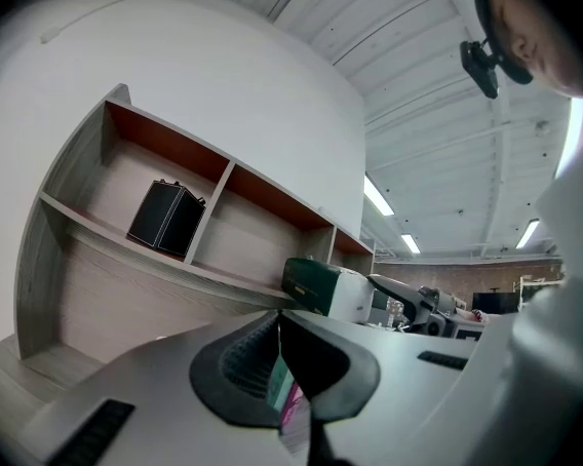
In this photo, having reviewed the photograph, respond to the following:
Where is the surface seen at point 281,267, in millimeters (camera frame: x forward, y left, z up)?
(469, 29, -106)

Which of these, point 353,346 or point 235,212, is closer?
point 353,346

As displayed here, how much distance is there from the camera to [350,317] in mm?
201

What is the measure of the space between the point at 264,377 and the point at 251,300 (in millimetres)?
337

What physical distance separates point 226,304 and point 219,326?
333mm

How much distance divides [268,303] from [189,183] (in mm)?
387

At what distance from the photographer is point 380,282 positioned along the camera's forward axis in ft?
0.689

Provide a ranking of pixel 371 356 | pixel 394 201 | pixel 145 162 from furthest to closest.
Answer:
pixel 394 201
pixel 145 162
pixel 371 356

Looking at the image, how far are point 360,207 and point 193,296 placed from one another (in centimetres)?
81.5

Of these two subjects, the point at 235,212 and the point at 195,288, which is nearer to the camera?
the point at 195,288

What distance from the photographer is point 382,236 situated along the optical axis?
400.2 centimetres

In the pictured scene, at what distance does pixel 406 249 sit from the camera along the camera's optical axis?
166.42 inches

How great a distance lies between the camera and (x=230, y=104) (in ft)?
1.328

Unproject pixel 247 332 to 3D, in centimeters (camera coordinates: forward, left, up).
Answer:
(7.2, 2.3, -5.3)

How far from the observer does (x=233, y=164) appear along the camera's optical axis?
27.0 cm

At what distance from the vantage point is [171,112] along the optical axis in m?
0.297

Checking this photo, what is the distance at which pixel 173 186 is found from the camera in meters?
0.227

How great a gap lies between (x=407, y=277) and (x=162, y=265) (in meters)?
5.808

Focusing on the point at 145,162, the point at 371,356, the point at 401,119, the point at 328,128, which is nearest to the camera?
the point at 371,356

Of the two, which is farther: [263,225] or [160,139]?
[263,225]

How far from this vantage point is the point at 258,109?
467 millimetres

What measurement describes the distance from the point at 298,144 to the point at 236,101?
0.273 meters

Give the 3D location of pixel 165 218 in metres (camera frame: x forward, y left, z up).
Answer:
(0.208, 0.204, 0.026)
